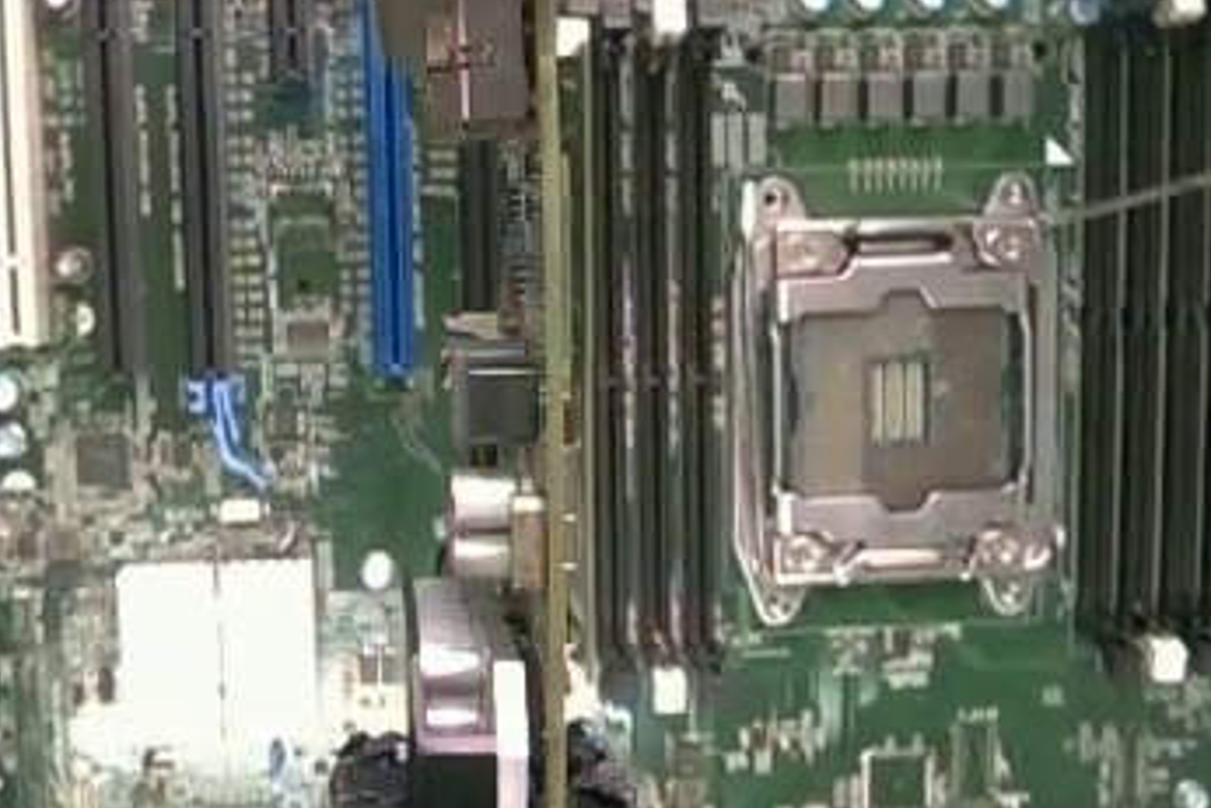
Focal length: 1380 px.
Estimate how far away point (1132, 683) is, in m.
0.32
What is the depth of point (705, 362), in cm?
31.3
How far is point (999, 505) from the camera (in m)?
0.32
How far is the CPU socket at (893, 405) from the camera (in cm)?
31.8
